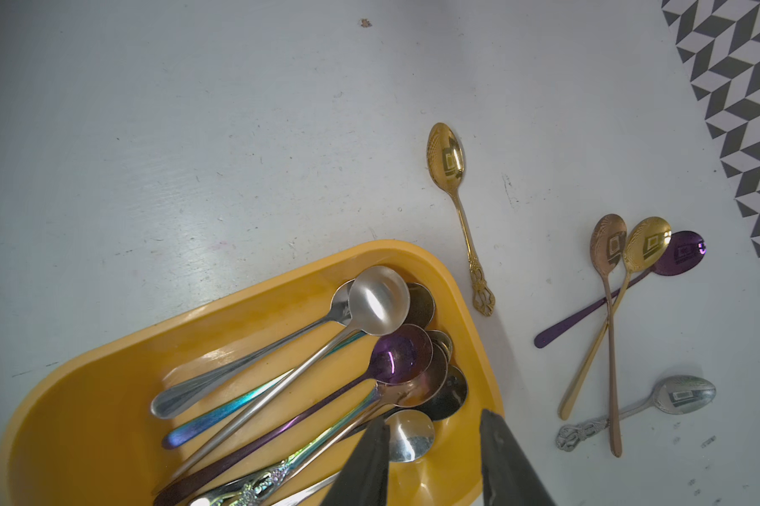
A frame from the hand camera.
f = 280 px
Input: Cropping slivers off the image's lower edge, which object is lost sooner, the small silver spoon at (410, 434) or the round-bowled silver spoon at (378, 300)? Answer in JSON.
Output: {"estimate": "the small silver spoon"}
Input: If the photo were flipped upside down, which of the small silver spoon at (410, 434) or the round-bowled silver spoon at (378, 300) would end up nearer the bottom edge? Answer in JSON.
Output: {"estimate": "the round-bowled silver spoon"}
